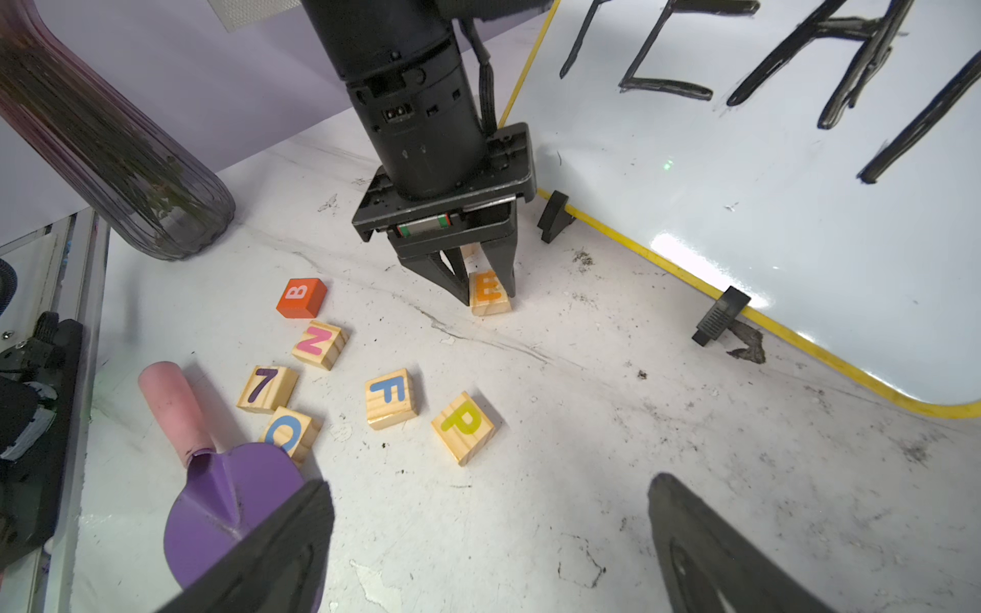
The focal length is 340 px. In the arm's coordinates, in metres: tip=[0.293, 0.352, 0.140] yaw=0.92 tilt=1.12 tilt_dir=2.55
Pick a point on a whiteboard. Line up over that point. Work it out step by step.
Whiteboard: pixel (744, 185)
Where the gripper would land: (515, 539)
Error right in the picture: about 0.156 m
Error up in the picture: about 0.167 m
Picture right, in the arm's axes = (cos(yaw), sin(yaw)) = (cos(0.92), sin(0.92)) = (0.606, 0.796)
Picture up, in the arm's axes = (-sin(yaw), cos(yaw)) = (-0.796, 0.606)
Move = error right * picture right + error up * picture up = 0.156 * (0.606, 0.796) + 0.167 * (-0.796, 0.606) = (-0.038, 0.225) m
Goal = tip + move = (0.293, 0.352) + (-0.038, 0.225) = (0.255, 0.577) m
Length of the move = sqrt((-0.038)^2 + 0.225^2) = 0.228 m
Already lined up (within 0.02 m)? 0.228 >= 0.02, so no
